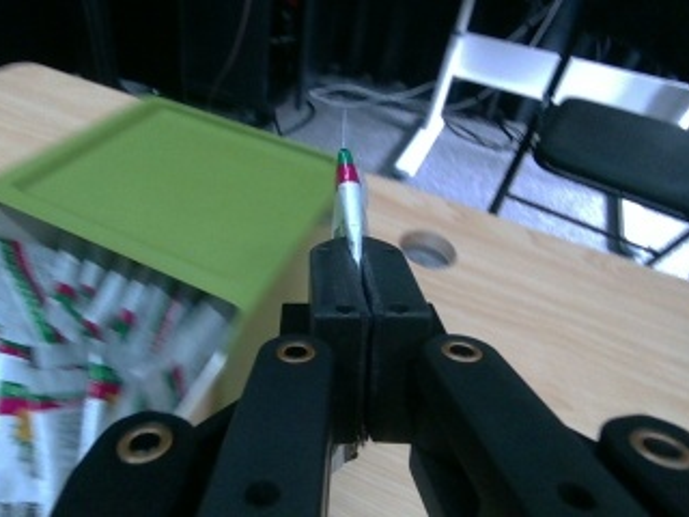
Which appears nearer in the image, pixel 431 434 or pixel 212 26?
pixel 431 434

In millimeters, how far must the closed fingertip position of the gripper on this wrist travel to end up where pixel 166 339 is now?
109

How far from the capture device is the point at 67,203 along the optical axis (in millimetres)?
199

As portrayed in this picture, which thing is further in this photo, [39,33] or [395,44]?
[395,44]

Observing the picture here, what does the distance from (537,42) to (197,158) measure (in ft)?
6.104

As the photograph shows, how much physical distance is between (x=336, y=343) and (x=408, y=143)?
1768mm

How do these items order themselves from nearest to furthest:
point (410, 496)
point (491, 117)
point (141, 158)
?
1. point (141, 158)
2. point (410, 496)
3. point (491, 117)

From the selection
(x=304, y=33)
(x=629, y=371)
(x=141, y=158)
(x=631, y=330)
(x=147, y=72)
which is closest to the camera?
(x=141, y=158)

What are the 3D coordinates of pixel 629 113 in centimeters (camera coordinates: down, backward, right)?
(-34.4, -116.0, 67.1)

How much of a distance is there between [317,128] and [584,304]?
1.494 metres

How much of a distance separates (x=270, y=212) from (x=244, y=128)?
0.077m

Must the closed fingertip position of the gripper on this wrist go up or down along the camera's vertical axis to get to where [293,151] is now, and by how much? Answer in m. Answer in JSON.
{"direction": "up", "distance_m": 0.066}

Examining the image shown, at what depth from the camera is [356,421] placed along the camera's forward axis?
0.083 metres

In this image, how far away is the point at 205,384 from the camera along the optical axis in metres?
0.156

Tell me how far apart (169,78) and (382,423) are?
160.8 cm

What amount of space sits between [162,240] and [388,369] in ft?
0.455

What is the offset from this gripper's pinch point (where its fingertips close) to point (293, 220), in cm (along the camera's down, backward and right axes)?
(-2.3, -9.8, -2.2)

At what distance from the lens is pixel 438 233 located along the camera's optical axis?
0.432 metres

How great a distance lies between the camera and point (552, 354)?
1.146 feet

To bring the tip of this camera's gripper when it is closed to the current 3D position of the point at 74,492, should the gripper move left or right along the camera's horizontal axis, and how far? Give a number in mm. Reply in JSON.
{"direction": "left", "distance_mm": 28}

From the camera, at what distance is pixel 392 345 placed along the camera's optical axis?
0.081m

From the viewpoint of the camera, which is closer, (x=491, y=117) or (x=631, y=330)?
(x=631, y=330)

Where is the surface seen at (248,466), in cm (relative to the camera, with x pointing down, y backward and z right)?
(2.3, -5.1, -1.1)

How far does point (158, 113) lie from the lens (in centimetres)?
27.2

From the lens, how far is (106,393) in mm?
181

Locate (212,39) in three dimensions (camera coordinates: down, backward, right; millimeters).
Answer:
(-672, -1404, -408)

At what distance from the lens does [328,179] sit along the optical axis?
24.2cm
